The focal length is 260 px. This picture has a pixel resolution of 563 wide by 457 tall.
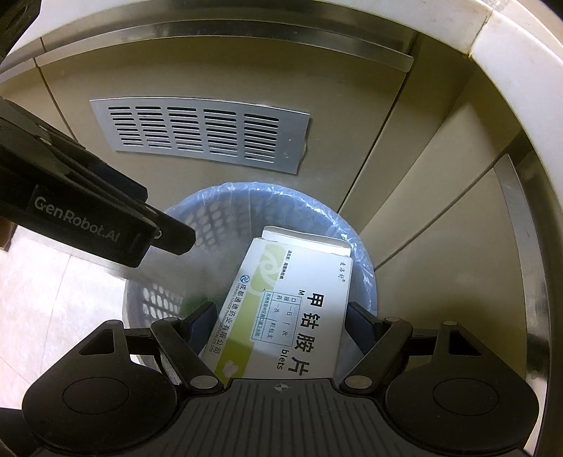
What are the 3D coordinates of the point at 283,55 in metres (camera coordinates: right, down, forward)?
(0.004, -0.128, 0.148)

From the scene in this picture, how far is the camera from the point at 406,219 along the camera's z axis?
0.215 m

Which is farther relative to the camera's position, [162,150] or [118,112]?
[162,150]

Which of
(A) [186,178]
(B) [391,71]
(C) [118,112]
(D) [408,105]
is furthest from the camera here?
(A) [186,178]

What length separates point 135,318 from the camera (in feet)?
0.704

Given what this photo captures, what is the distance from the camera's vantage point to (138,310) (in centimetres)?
22.1

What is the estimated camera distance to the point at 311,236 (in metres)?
0.170

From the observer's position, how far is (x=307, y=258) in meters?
0.155

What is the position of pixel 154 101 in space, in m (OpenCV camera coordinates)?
(-0.113, -0.128, 0.196)

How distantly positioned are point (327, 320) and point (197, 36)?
20.4 cm

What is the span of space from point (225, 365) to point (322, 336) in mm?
48

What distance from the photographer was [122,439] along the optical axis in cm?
3.2

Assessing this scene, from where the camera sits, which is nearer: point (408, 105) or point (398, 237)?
point (408, 105)

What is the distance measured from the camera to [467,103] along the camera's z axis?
0.128m

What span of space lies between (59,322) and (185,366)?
1.009 meters

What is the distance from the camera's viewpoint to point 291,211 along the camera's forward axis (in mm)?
289

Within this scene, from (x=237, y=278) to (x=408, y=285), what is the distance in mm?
134

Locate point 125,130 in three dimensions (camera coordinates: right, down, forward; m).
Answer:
(-0.166, -0.121, 0.233)

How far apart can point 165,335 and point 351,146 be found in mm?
204

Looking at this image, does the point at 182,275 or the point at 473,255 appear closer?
the point at 473,255

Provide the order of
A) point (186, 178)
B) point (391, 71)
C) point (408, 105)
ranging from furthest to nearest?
point (186, 178) → point (408, 105) → point (391, 71)

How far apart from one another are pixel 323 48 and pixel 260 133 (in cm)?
9.8

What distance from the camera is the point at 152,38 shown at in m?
0.138
